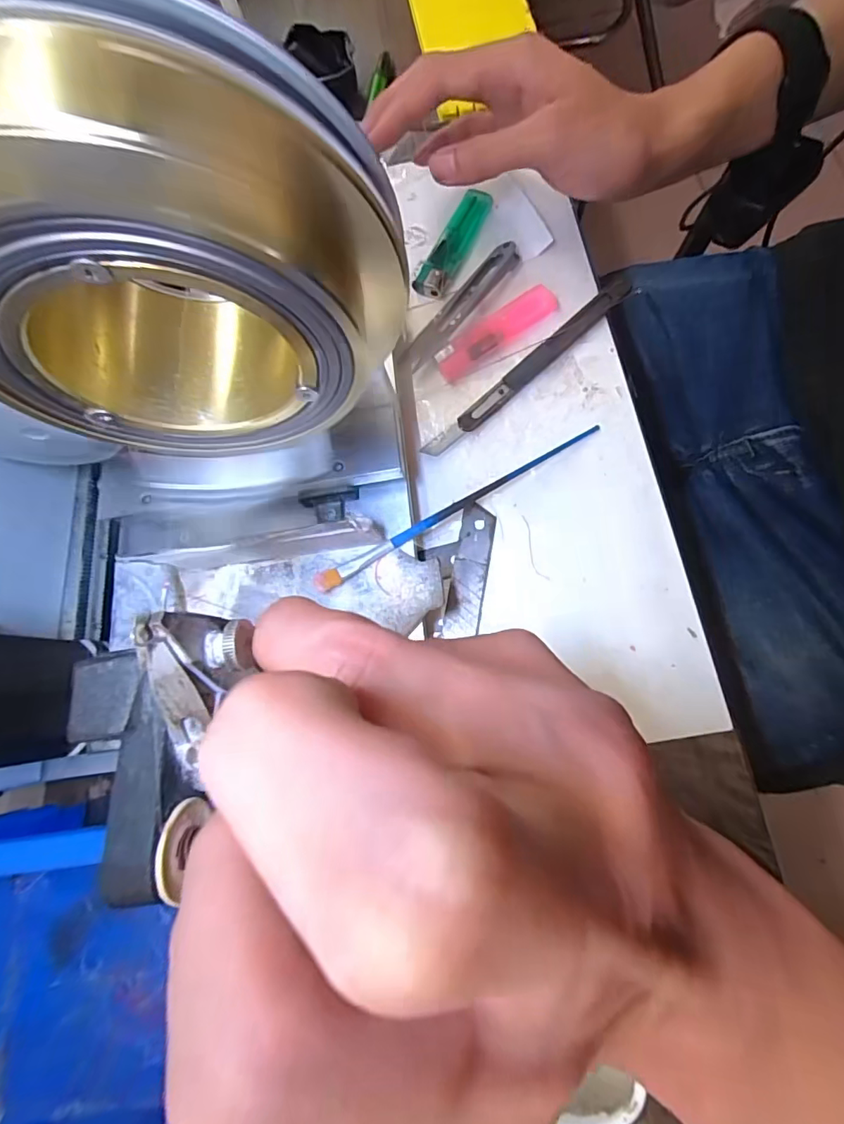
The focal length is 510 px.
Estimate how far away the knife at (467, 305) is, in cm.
30.0
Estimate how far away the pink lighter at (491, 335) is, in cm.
29.3
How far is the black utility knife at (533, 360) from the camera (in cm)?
28.4
